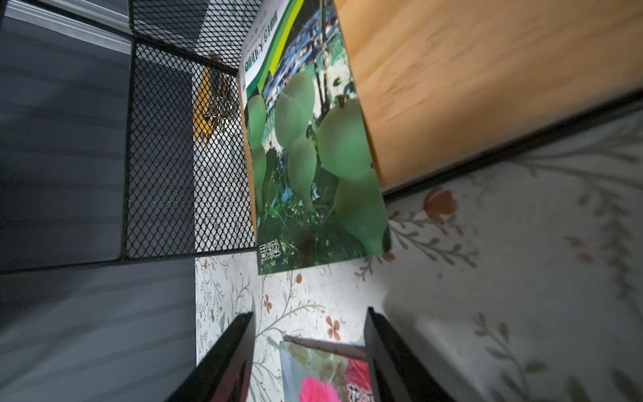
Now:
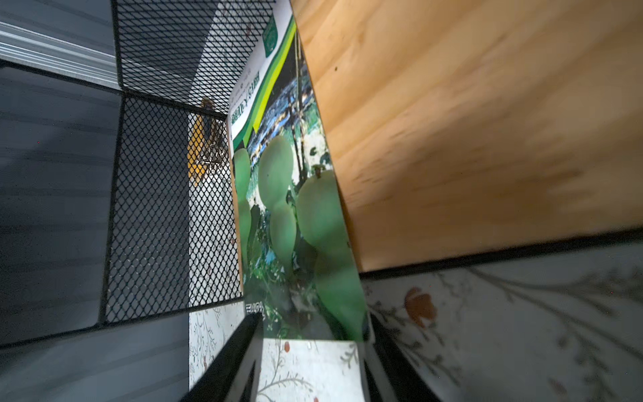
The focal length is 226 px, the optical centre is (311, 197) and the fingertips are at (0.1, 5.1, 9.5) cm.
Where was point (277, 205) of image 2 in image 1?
[296, 142]
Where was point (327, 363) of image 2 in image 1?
[340, 282]
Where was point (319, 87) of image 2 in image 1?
[346, 9]
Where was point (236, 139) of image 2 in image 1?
[250, 86]
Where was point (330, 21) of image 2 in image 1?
out of view
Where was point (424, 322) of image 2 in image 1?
[443, 218]
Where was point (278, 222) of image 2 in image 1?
[297, 158]
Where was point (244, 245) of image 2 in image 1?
[259, 189]
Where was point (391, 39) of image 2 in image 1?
out of view
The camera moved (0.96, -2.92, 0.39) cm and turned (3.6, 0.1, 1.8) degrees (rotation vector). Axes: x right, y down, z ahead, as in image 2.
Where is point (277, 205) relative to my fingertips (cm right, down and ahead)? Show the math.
Same point in image 1: (296, 142)
Lens distortion: small, but non-square pixels can throw off triangulation
Estimated depth ≈ 13.0 cm
Right of the camera = (x - centre x) * depth / focal length = (277 - 311) * 13.0 / 226 = -2.0 cm
Down from the camera = (y - centre y) * depth / focal length = (205 - 197) * 13.0 / 226 = 0.5 cm
From the fingertips = (right, down, depth) - fingertips = (-2.0, 0.5, 13.0) - (0.1, 5.1, 9.5) = (-2.1, -4.6, 3.5) cm
Between the fingers? no
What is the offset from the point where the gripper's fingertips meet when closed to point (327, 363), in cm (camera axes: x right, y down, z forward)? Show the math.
Same point in image 1: (340, 282)
Lens distortion: small
Corrected for the turn = (340, 282) rotated by (-3.6, -0.1, -1.8) degrees = (343, 298)
Disparity in y = 298 - 363 = -65 px
Pixels from centre = 298 - 197 = 101 px
Depth = (focal length * move down - pixels from centre * move ahead) / disparity = (226 * (-2.92) - 101 * 0.39) / (-65) = (-659.92 - 39.39) / (-65) = -699.31 / (-65) = 10.8 cm
Right of the camera ≈ 0.7 cm
Down from the camera ≈ 7.5 cm
From the fingertips = (right, down, depth) - fingertips = (0.7, 7.5, 10.8) - (0.1, 5.1, 9.5) = (0.6, 2.4, 1.3) cm
Between the fingers? no
